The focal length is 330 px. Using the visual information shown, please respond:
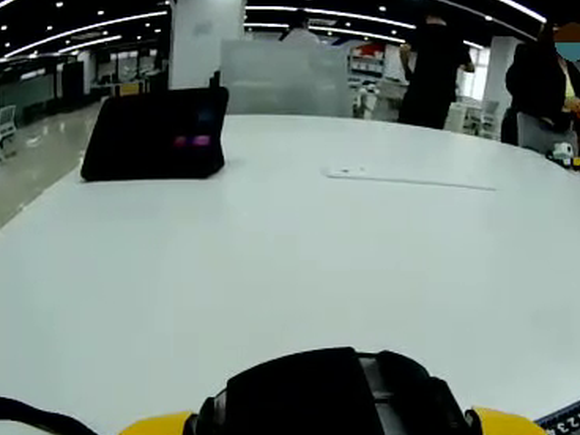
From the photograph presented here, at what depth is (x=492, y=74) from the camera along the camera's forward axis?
4.969 metres

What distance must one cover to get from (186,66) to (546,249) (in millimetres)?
5347

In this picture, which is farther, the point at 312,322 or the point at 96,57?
the point at 96,57

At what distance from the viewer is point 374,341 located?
195mm

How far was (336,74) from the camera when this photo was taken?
3.635 ft

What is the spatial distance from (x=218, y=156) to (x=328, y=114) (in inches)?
29.75

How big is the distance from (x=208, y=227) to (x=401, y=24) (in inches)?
259.50

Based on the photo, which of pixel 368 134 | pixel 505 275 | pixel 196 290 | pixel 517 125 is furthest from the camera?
pixel 517 125

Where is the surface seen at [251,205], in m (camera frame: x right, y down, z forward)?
(-0.044, -0.014, 0.378)

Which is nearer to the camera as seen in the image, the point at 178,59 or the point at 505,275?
the point at 505,275

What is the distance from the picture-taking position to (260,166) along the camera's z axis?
518mm

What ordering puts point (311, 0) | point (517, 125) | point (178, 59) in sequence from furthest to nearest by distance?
point (311, 0) → point (178, 59) → point (517, 125)

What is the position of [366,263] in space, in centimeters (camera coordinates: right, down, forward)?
(6.5, 3.9, 27.8)

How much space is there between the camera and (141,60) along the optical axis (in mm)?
4881

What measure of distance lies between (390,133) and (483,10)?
5592 millimetres

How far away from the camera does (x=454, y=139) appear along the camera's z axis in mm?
965

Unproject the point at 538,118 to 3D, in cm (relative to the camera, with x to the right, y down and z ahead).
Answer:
(105.9, -48.6, 113.2)

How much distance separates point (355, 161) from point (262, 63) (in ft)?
2.263

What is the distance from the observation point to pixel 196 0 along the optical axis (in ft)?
13.924

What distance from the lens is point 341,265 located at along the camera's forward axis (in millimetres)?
274

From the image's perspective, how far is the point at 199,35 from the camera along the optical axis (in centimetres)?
450.2

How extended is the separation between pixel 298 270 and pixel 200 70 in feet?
17.208
